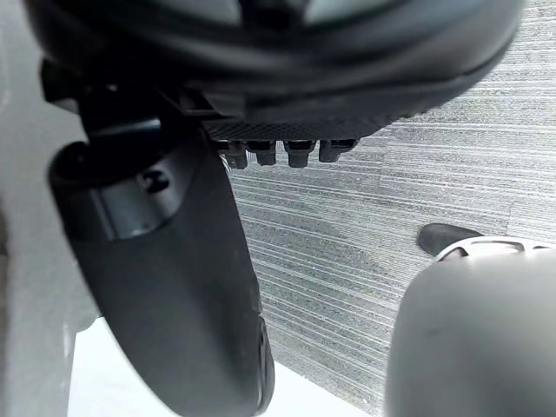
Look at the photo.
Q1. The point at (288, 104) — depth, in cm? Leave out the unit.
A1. 6

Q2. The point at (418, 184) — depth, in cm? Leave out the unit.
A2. 56

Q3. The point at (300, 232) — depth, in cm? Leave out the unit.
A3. 70

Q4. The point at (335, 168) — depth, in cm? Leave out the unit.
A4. 65

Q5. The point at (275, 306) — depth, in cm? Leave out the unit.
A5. 73

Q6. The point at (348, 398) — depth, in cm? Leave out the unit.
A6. 63

